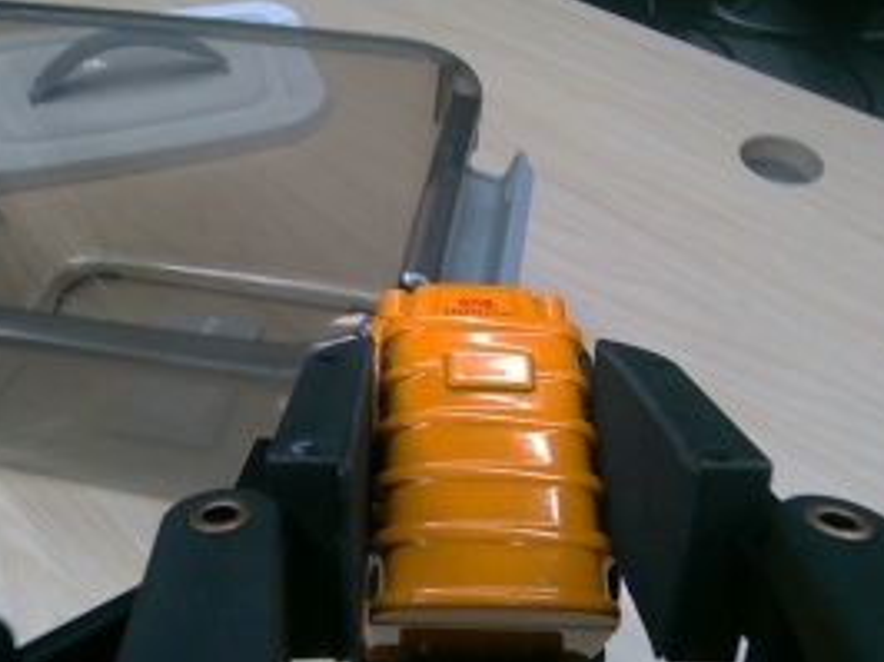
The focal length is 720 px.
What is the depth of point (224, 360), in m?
0.179
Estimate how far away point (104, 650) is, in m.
0.066
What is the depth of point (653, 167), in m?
0.425
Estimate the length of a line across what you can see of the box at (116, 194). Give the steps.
Actual span ≈ 18.5 cm
Edge pixels: (87, 481), (135, 15)
Span in the image = √((135 − 87)² + (481 − 15)²) = 468 px
